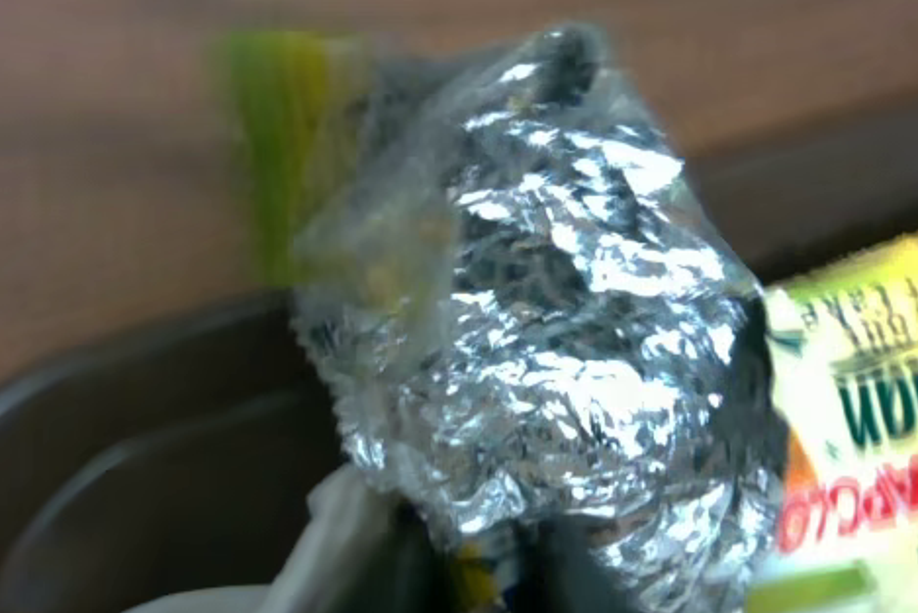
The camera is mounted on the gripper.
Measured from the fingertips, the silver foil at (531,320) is 3.6 cm away.
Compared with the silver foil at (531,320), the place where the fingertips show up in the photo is lower.
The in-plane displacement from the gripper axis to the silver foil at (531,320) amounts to 0.8 cm to the right and 2.7 cm up.
